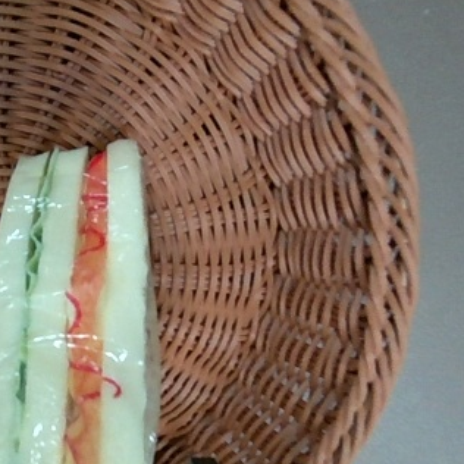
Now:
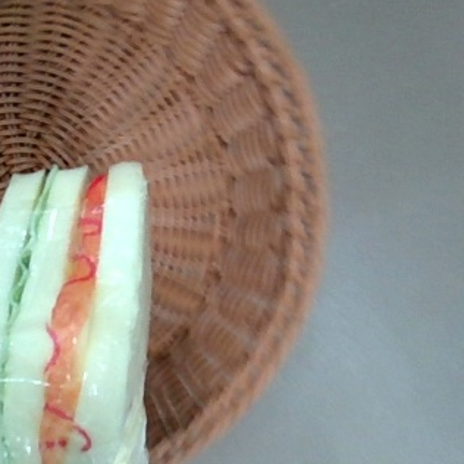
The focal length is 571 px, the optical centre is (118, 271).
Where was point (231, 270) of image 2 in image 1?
[272, 343]
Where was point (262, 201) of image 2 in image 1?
[324, 269]
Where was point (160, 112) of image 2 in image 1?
[194, 143]
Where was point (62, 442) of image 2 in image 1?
moved
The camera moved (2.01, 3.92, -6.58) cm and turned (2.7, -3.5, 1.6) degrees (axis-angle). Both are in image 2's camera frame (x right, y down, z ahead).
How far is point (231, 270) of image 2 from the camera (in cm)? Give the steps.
Match in image 1: (272, 343)
Lens distortion: small
Corrected for the turn = (272, 343) rotated by (-2.7, 3.5, -1.6) degrees = (314, 367)
Parallax in y = 367 - 270 = 97 px
Pixels from centre = 367 - 271 = 96 px
Depth = (focal length * move down - pixels from centre * move ahead) / parallax = (571 * 3.92 - 96 * (-6.58)) / 97 = (2238.32 - (-631.68)) / 97 = 2870 / 97 = 29.6 cm
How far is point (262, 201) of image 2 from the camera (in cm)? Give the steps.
Match in image 1: (324, 269)
Lens distortion: small
Corrected for the turn = (324, 269) rotated by (-2.7, 3.5, -1.6) degrees = (365, 290)
Parallax in x = 365 - 262 = 103 px
Pixels from centre = 365 - 118 = 247 px
Depth = (focal length * move right - pixels from centre * move ahead) / parallax = (571 * 2.01 - 247 * (-6.58)) / 103 = (1147.71 - (-1625.26)) / 103 = 2772.97 / 103 = 26.9 cm
